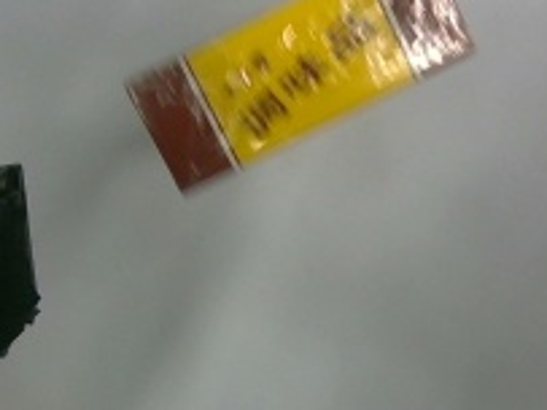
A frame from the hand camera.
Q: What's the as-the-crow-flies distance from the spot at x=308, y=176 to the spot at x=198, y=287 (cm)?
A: 6
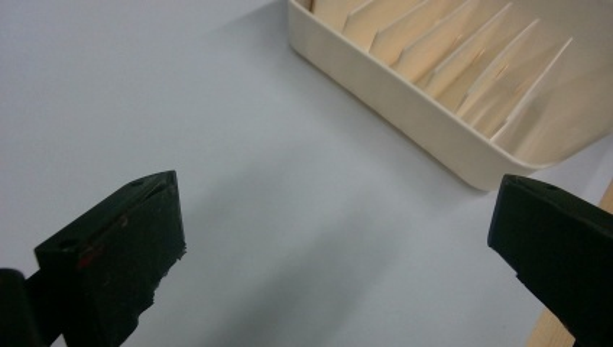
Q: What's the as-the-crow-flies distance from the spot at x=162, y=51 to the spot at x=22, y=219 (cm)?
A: 16
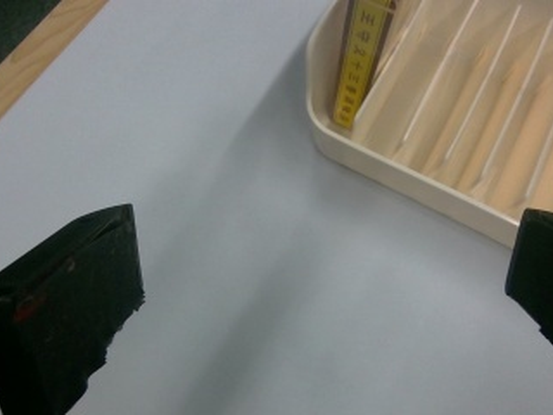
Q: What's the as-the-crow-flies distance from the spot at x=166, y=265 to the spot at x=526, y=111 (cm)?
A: 28
